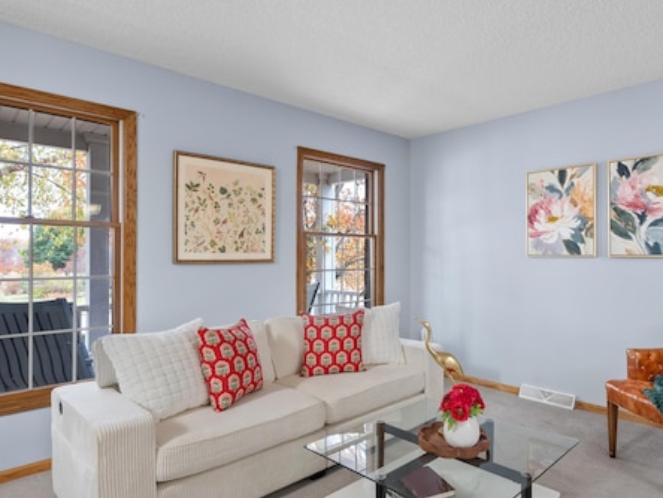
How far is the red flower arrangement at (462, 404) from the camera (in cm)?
191.5
